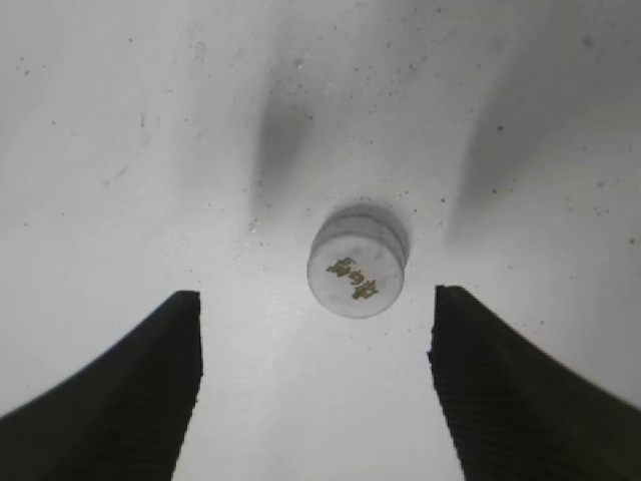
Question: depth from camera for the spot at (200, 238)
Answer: 16 cm

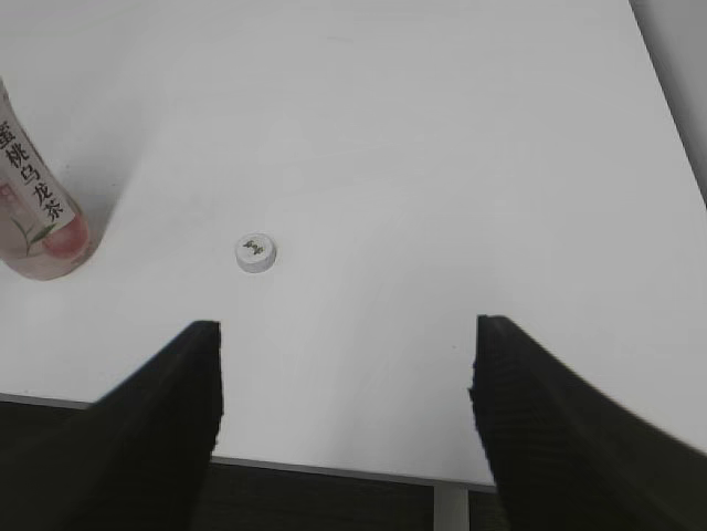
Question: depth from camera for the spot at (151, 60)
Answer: 58 cm

